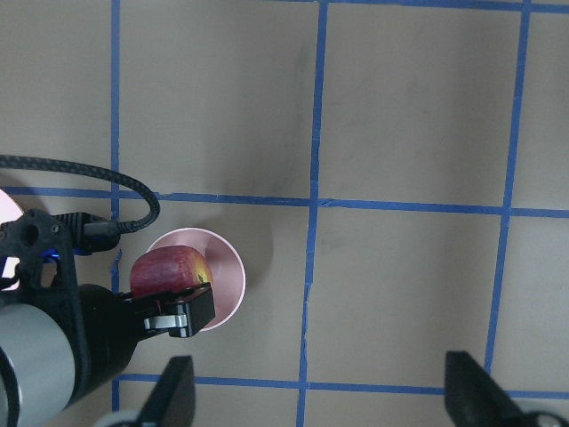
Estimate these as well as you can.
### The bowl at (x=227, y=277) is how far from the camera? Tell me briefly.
In this image, the depth of the bowl at (x=227, y=277) is roughly 20.2 in.

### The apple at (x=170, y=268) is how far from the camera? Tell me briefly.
In this image, the depth of the apple at (x=170, y=268) is roughly 14.1 in.

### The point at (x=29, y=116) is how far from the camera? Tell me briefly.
In this image, the depth of the point at (x=29, y=116) is roughly 19.4 in.

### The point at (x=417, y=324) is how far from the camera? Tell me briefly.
In this image, the depth of the point at (x=417, y=324) is roughly 20.7 in.

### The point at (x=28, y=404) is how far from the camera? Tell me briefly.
In this image, the depth of the point at (x=28, y=404) is roughly 8.4 in.

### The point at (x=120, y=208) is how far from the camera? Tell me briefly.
In this image, the depth of the point at (x=120, y=208) is roughly 20.1 in.

